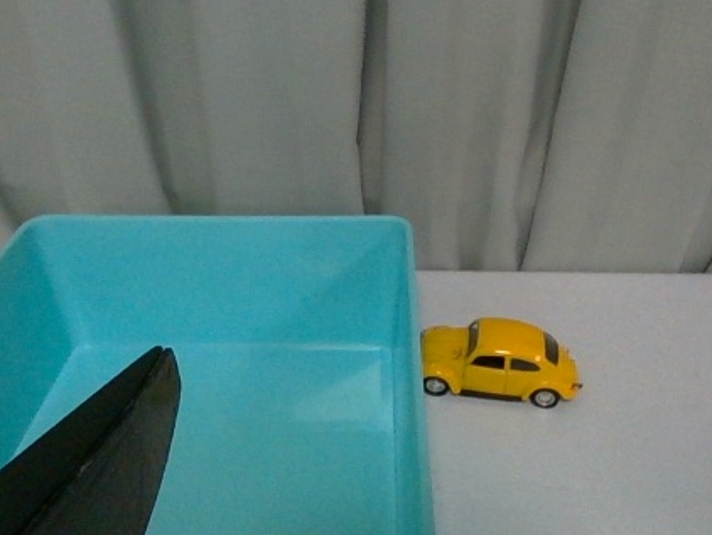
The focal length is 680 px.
Moving straight along its axis, the tool tip reaches the level of the turquoise bin @ column 203, row 372 after 25.6 cm.
Relative to where the jaws point in the wrist view, the turquoise bin @ column 203, row 372 is 24.7 cm down.
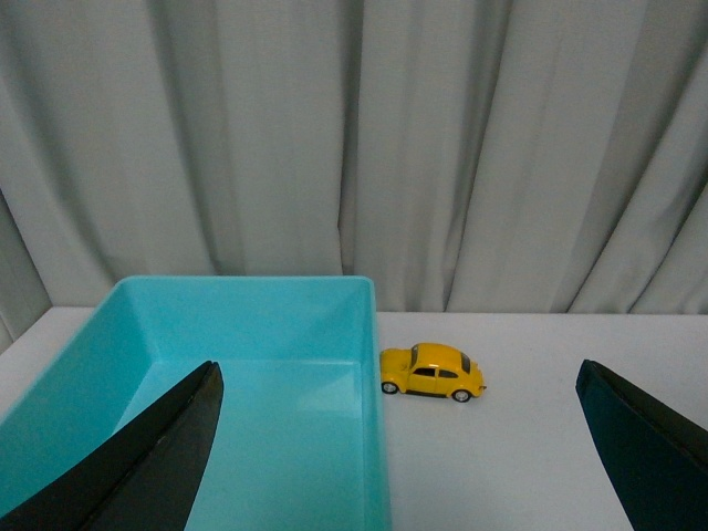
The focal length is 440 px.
Moving straight along its axis, the tool tip reaches the level of the yellow beetle toy @ column 431, row 373 after 23.5 cm.
Relative to where the jaws point in the wrist view, the yellow beetle toy @ column 431, row 373 is 22.1 cm down.
